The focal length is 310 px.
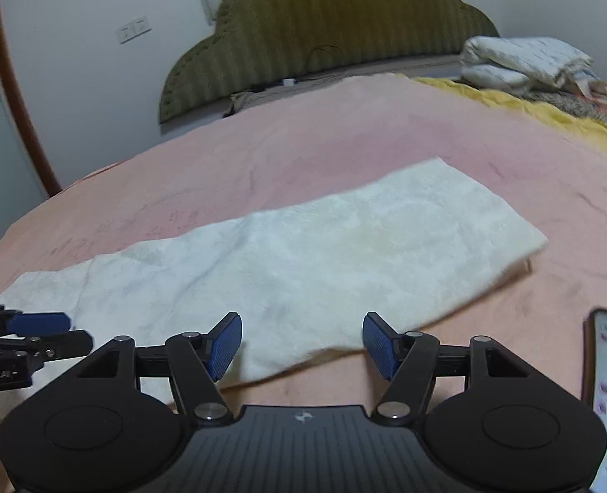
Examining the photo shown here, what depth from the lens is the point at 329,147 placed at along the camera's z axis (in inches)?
16.67

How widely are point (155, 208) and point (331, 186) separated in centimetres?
25.6

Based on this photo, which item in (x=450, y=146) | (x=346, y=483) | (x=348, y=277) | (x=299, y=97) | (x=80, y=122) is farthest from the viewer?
(x=80, y=122)

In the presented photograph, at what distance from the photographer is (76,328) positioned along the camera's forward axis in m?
0.202

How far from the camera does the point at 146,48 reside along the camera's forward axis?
3.664 ft

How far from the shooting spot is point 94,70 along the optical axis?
1084mm

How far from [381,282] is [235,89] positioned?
4.565ft

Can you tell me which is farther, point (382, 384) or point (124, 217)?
point (124, 217)

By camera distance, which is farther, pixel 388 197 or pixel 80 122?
pixel 80 122

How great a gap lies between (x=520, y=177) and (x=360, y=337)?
0.258m

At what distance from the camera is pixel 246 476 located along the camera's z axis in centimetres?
4.0

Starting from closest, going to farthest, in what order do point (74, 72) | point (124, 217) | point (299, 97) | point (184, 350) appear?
1. point (184, 350)
2. point (124, 217)
3. point (299, 97)
4. point (74, 72)

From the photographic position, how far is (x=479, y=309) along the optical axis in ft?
0.574

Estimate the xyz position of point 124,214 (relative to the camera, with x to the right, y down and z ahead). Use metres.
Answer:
(-0.279, -0.050, 0.432)

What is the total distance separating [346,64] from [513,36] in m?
1.267

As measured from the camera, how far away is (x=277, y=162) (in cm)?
42.8

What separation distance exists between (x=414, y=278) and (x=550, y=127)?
0.443 m

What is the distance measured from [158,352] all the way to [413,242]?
0.608 feet

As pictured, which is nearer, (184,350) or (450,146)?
(184,350)

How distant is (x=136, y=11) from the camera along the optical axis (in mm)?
996

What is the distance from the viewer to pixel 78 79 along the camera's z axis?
3.530ft

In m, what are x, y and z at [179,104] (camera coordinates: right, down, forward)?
(-0.581, -0.667, 1.280)

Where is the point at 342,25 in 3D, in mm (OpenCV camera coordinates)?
(191, -1084, 1253)
